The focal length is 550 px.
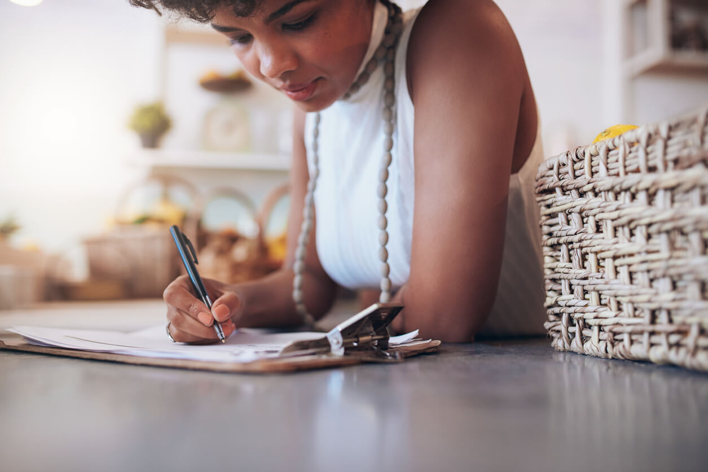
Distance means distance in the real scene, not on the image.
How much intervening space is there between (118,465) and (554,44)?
9.64ft

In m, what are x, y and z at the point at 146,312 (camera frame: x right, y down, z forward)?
(-0.60, 0.22, 1.58)

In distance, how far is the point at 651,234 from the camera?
1.37 ft

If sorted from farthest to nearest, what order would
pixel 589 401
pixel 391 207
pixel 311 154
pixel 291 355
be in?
1. pixel 311 154
2. pixel 391 207
3. pixel 291 355
4. pixel 589 401

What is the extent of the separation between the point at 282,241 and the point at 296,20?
74.9 inches

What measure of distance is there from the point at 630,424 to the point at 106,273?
2.38 m

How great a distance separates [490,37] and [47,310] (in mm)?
1677

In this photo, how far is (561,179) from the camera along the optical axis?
53 centimetres

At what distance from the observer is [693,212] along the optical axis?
0.38m

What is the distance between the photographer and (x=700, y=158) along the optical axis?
0.37m

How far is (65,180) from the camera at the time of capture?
2.90 meters

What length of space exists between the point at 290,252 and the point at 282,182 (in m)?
1.93

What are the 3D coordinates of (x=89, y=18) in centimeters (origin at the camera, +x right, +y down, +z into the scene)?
(-142, -117, 295)

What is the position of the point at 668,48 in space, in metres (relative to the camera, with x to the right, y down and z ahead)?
(1.39, -0.83, 2.42)

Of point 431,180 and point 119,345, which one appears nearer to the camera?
point 119,345

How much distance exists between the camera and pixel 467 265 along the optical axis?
69cm

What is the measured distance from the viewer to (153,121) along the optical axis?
2693 mm

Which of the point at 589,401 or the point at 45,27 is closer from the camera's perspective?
the point at 589,401

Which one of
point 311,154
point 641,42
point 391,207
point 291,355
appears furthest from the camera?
point 641,42

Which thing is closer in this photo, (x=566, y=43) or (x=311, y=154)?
(x=311, y=154)

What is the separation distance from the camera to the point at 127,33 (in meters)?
2.95

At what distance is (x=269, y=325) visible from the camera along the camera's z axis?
3.03 ft

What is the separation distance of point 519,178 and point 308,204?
368 mm
